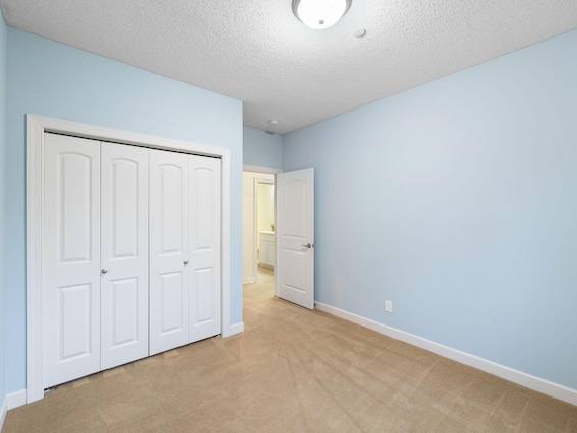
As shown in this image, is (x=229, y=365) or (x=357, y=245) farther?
(x=357, y=245)

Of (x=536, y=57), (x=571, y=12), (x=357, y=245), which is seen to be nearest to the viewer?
(x=571, y=12)

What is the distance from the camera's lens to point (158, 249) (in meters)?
2.60

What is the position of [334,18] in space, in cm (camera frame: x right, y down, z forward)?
(29, -127, 169)

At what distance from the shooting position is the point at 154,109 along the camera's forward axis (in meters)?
2.54

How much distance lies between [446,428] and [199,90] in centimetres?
358

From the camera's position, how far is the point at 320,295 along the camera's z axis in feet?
12.9

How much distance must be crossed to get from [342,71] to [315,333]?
2.86 m

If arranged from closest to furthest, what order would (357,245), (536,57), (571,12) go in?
1. (571,12)
2. (536,57)
3. (357,245)

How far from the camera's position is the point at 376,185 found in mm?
3243

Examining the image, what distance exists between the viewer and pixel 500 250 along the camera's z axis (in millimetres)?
2317

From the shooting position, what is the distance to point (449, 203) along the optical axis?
8.64 ft

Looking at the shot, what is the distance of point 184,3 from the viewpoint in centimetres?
172

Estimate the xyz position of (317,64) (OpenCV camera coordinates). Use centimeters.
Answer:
(27, -140, 241)

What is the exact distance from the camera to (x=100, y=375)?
2240mm

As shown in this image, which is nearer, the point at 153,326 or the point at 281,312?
the point at 153,326

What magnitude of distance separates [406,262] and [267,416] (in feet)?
6.76

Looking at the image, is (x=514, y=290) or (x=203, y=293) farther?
(x=203, y=293)

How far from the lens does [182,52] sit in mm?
2230

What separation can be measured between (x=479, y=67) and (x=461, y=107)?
352 mm

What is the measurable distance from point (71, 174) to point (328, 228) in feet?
9.71

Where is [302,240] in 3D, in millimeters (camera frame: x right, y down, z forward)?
(219, 376, 4041)

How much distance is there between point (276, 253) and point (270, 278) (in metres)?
1.67
